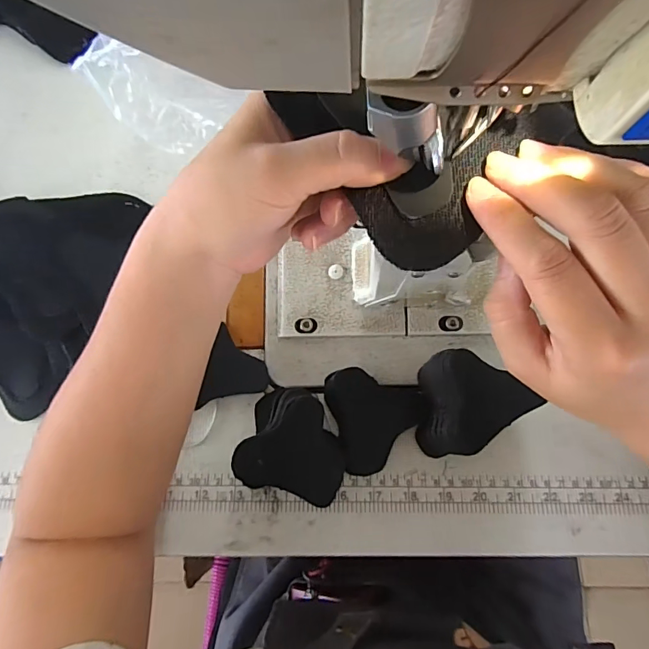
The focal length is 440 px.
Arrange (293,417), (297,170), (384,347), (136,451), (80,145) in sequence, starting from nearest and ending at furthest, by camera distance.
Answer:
(297,170) → (136,451) → (293,417) → (384,347) → (80,145)

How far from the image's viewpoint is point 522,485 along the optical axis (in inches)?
12.39

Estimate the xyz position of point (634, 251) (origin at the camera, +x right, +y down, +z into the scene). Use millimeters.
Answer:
(101, -24, 135)

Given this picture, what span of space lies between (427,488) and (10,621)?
250mm

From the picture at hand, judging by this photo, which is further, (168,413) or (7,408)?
(7,408)

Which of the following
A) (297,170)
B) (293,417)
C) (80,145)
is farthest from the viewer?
(80,145)

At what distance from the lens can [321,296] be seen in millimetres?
347

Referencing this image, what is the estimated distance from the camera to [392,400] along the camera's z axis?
0.322m

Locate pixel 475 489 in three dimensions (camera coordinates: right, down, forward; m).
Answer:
(0.113, 0.122, 0.317)

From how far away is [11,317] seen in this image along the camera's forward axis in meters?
0.334

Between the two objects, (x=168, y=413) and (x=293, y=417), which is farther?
(x=293, y=417)

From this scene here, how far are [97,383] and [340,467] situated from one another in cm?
16.1

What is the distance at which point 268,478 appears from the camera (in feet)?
0.969

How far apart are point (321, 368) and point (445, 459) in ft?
0.384

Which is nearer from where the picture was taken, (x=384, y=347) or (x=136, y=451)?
(x=136, y=451)

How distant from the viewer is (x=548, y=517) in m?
0.307

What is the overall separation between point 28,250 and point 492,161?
33.1cm

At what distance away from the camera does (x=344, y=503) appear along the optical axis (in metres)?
0.322

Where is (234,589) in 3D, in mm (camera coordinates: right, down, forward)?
(-94, 285, 482)

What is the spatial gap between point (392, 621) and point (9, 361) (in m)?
0.347

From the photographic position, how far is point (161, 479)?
28.2cm

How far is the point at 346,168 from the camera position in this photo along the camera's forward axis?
0.529 feet
